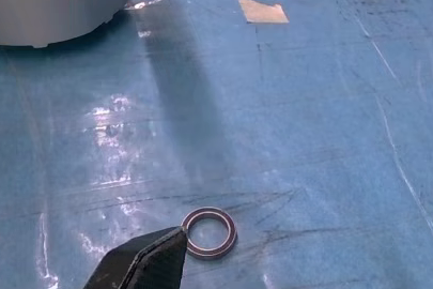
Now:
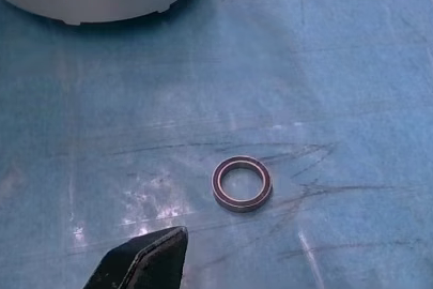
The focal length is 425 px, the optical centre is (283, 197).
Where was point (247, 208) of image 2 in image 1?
[214, 256]
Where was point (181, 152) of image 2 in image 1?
[150, 206]
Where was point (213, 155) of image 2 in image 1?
[180, 207]
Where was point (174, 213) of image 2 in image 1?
hidden
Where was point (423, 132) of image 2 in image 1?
[375, 175]
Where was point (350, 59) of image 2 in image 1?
[306, 111]
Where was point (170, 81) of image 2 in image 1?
[139, 139]
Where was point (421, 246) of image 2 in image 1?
[377, 283]
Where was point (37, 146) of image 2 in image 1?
[12, 206]
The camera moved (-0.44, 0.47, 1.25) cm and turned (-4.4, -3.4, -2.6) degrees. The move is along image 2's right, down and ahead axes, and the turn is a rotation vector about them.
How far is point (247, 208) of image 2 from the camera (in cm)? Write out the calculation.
Same point in image 1: (214, 256)
Lens distortion: small
Without the rotation = (214, 256) rotated by (4.4, 3.4, 2.6) degrees = (238, 220)
Shift in y = 220 - 208 = 12 px
Pixels from centre = 220 - 197 = 23 px
Depth = (focal length * move down - pixels from centre * move ahead) / shift = (425 * 0.47 - 23 * 1.25) / 12 = (199.75 - 28.75) / 12 = 171 / 12 = 14.2 cm
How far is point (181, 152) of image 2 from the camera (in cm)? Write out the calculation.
Same point in image 1: (150, 206)
Lens distortion: small
Without the rotation = (150, 206) rotated by (4.4, 3.4, 2.6) degrees = (177, 168)
Shift in y = 168 - 152 = 16 px
Pixels from centre = 168 - 197 = -29 px
Depth = (focal length * move down - pixels from centre * move ahead) / shift = (425 * 0.47 - (-29) * 1.25) / 16 = (199.75 - (-36.25)) / 16 = 236 / 16 = 14.8 cm
